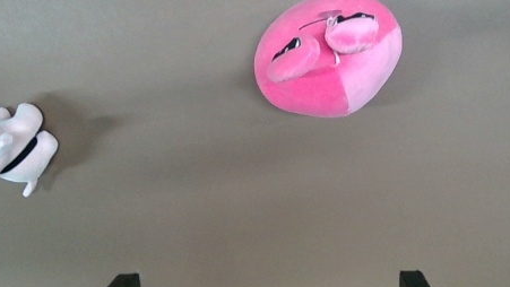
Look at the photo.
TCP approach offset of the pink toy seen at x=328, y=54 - 12.4 in.
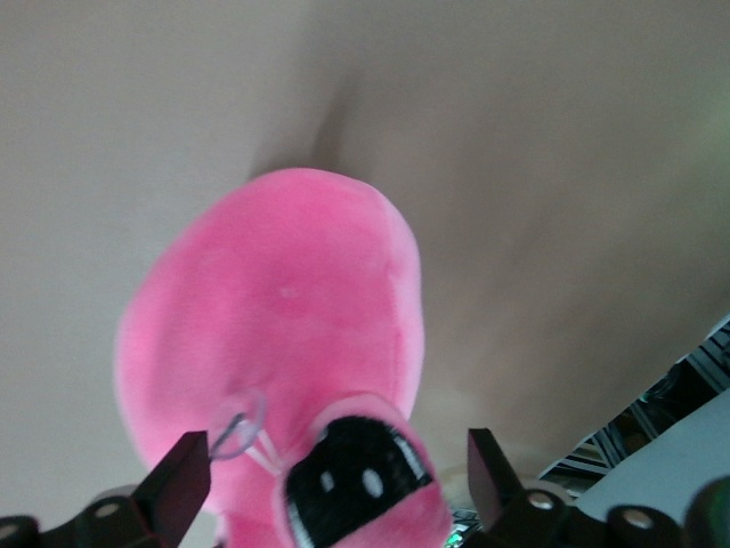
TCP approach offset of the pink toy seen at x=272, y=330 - 4.5 in.
